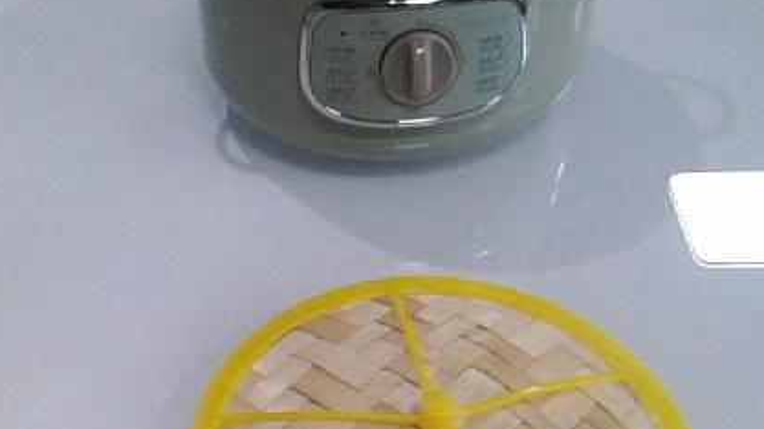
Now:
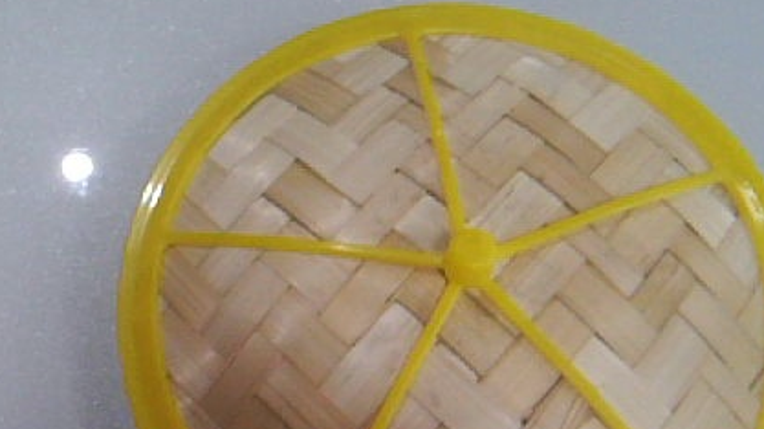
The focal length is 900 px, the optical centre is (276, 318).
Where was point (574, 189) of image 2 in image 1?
[511, 378]
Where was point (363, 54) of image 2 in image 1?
[360, 305]
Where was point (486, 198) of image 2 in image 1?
[448, 383]
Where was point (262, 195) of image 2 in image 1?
[290, 387]
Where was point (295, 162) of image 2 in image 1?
[313, 366]
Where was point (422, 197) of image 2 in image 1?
[402, 383]
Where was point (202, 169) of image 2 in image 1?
[246, 376]
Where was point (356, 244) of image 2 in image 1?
[356, 412]
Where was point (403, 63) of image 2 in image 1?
[388, 309]
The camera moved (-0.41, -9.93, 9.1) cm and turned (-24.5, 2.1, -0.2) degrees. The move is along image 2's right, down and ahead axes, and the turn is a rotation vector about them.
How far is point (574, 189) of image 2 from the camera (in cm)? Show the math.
In image 1: (511, 378)
Lens distortion: small
With the camera's turn undone = (511, 378) rotated by (24.5, -2.1, 0.2) degrees = (490, -20)
Parallax in y = -20 - 189 = -209 px
Pixels from centre = -20 - 318 = -338 px
Depth = (focal length * move down - pixels from centre * move ahead) / parallax = (900 * (-9.93) - (-338) * 9.1) / (-209) = (-8937 - (-3075.8)) / (-209) = -5861.2 / (-209) = 28.0 cm
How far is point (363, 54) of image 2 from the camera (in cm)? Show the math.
In image 1: (360, 305)
Lens distortion: small
With the camera's turn undone = (360, 305) rotated by (24.5, -2.1, 0.2) degrees = (334, -107)
Parallax in y = -107 - 54 = -161 px
Pixels from centre = -107 - 318 = -425 px
Depth = (focal length * move down - pixels from centre * move ahead) / parallax = (900 * (-9.93) - (-425) * 9.1) / (-161) = (-8937 - (-3867.5)) / (-161) = -5069.5 / (-161) = 31.5 cm
